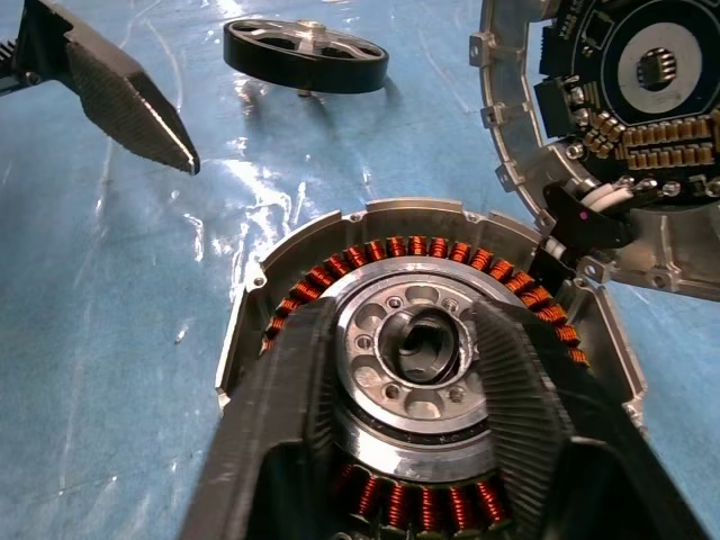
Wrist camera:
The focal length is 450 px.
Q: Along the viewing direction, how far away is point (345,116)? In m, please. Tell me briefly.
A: Looking through the camera, point (345,116) is about 0.215 m away.
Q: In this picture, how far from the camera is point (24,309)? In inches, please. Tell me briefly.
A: The distance from the camera to point (24,309) is 5.5 in.
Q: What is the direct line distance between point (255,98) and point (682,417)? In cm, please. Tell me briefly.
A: Point (255,98) and point (682,417) sit about 21.8 cm from each other.
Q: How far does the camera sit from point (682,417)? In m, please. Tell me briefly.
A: Measured from the camera, point (682,417) is 0.118 m away.
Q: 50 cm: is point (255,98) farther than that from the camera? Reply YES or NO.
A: NO
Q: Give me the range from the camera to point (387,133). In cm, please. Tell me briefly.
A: From the viewpoint of this photo, point (387,133) is 20.6 cm away.
